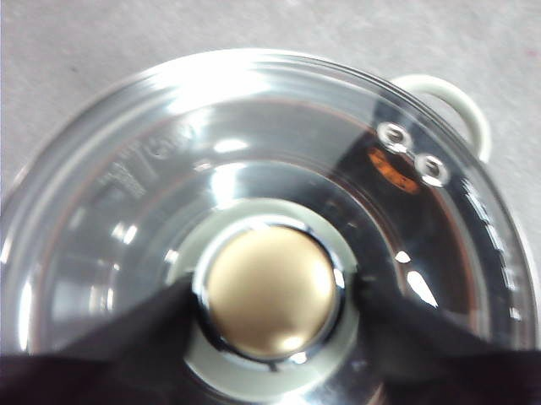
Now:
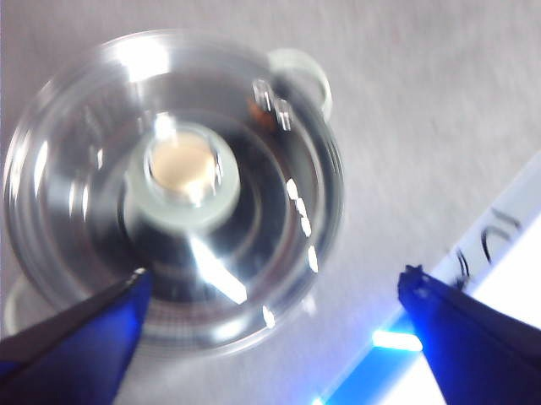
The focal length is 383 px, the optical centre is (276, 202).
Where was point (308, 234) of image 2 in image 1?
hidden
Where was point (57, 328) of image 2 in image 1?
on the gripper
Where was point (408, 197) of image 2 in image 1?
out of view
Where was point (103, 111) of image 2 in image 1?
[142, 162]
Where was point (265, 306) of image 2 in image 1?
out of view
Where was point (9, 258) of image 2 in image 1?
hidden
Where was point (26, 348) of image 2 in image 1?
on the gripper
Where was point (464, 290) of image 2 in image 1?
out of view
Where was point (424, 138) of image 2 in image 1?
out of view
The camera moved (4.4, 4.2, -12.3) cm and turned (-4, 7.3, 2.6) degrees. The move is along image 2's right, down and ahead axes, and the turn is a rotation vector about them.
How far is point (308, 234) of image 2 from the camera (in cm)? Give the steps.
Same point in image 1: hidden, so can't triangulate
Estimated depth ≈ 31.3 cm
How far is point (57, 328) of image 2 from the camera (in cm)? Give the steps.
Same point in image 1: it moves with the camera, so can't triangulate
Estimated depth ≈ 7.7 cm
